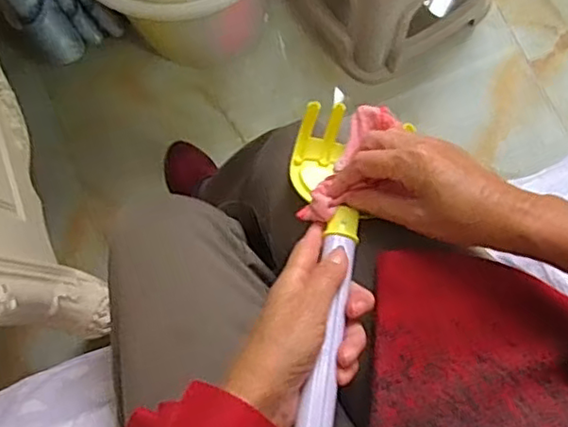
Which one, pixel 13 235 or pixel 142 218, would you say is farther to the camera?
pixel 13 235

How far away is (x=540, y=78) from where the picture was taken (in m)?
1.007

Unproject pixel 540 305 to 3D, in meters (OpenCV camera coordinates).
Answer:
(0.166, 0.059, 0.386)

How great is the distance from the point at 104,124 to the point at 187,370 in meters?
0.707

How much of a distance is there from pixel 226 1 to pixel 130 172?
0.348 meters

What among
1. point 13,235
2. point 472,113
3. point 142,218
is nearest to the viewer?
point 142,218

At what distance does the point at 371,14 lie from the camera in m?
0.876

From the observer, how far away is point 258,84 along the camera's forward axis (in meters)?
1.029

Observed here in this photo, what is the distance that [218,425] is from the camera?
1.025 feet

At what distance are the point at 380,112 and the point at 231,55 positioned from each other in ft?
2.054

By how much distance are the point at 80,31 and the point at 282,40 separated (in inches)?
12.56

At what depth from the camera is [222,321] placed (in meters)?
0.427

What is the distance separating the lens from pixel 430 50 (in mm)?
1032

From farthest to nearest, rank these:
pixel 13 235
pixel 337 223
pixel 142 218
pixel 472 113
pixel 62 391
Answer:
pixel 472 113, pixel 13 235, pixel 62 391, pixel 142 218, pixel 337 223

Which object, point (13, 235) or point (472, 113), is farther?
point (472, 113)

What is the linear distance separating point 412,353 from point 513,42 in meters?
0.797

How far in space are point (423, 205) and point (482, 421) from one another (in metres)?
0.130

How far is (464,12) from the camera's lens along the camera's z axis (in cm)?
101.2

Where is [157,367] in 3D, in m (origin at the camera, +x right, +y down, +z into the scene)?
(-0.084, 0.103, 0.418)

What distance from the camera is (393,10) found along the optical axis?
0.863 meters

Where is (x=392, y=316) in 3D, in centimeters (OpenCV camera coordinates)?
(7.0, 6.6, 38.9)

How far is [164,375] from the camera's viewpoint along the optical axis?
0.415 m

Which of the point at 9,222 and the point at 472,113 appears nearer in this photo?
the point at 9,222
